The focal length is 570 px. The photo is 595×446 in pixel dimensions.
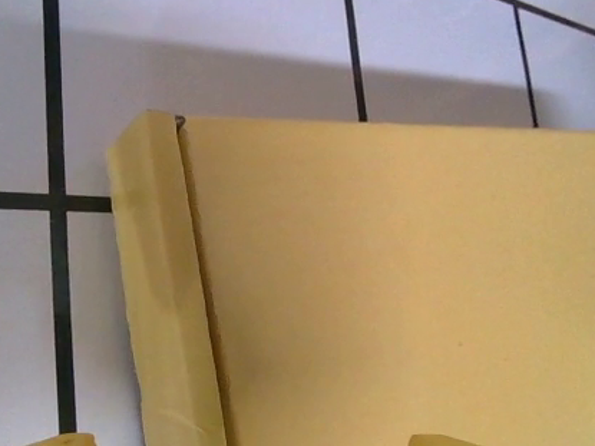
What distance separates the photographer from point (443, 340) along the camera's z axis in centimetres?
15.2

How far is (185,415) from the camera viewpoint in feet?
0.36

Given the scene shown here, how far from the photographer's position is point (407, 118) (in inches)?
8.13

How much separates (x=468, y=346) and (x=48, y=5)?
0.14 metres

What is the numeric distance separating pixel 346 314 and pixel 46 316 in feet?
0.23

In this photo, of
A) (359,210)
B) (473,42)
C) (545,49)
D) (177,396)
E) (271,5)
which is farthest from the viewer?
(545,49)

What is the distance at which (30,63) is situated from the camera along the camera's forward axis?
13.1cm

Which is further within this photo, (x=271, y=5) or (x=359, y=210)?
(x=271, y=5)

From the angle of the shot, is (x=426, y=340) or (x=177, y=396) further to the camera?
(x=426, y=340)

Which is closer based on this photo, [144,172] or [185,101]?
[144,172]

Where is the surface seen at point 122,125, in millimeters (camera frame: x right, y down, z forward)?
(-44, -25, 142)

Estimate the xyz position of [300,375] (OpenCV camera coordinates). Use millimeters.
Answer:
(1, 33, 123)

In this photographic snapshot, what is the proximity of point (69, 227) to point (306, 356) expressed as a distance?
62 mm

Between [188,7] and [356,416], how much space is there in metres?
0.12

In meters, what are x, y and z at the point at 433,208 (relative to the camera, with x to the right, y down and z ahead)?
(0.037, -0.004, 0.161)

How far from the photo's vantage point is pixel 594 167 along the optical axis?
0.21 meters

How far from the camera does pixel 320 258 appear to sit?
5.27 inches

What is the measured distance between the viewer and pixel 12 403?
0.11 meters

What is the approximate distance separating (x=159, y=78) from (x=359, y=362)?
0.294 feet

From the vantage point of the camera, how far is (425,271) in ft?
0.50

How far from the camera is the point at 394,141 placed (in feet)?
0.52

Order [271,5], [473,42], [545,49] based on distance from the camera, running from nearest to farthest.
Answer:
1. [271,5]
2. [473,42]
3. [545,49]
